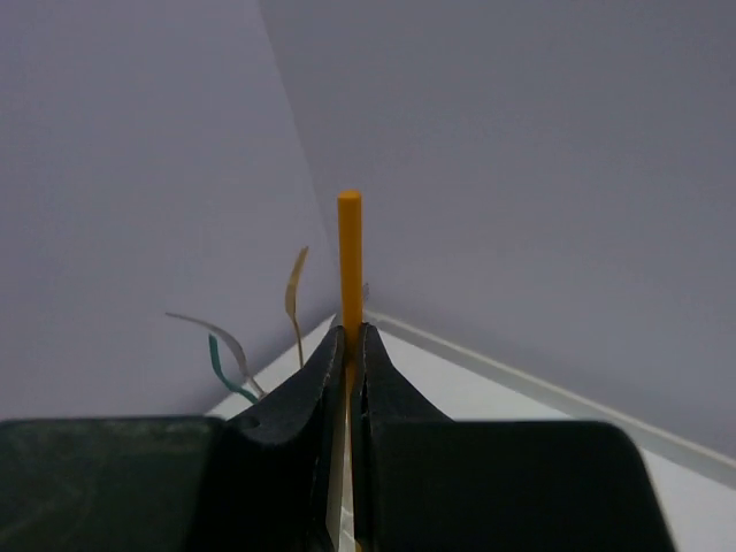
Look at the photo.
point (x=78, y=229) depth (from camera): 45 cm
depth offset point (x=326, y=171) relative to point (x=664, y=37): 32 cm
point-to-point distance point (x=229, y=178)–point (x=326, y=171): 13 cm
estimated 3D distance, point (x=696, y=321) to point (x=217, y=386): 55 cm
depth reading for point (x=592, y=254): 41 cm
point (x=78, y=229) / point (x=592, y=254) distance: 49 cm
point (x=696, y=321) distance from lens: 37 cm
point (x=229, y=178) depth value: 55 cm
